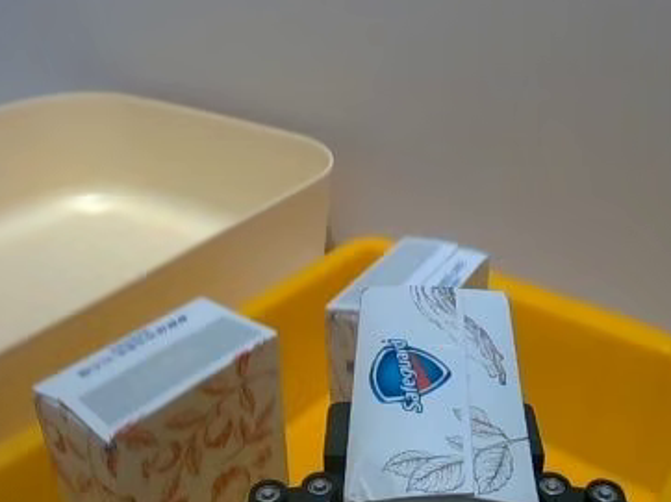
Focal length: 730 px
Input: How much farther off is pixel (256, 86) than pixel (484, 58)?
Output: 3.8 inches
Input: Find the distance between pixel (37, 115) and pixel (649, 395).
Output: 17.0 inches
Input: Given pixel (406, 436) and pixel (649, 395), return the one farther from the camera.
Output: pixel (649, 395)
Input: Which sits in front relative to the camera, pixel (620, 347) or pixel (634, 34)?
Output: pixel (620, 347)
